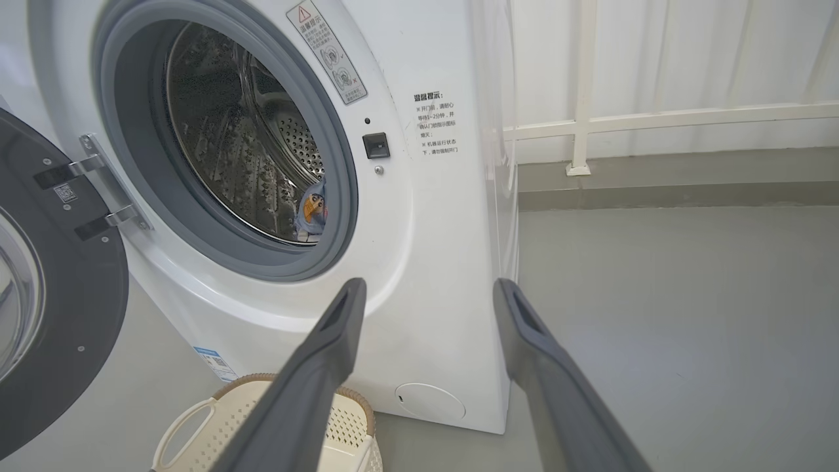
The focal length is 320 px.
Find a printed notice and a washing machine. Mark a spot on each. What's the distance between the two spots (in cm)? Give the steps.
Printed notice: at (435, 113), depth ≈ 23.4 cm
Washing machine: at (254, 145), depth ≈ 63.6 cm
Offset across the image ≈ 35.3 cm
Depth offset = 63.6 − 23.4 = 40.2 cm
Total distance = √(offset across the image² + depth offset²) = √(35.3² + 40.2²) = 53.5 cm
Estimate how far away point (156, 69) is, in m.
0.360
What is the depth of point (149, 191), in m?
0.398
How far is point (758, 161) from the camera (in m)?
0.898
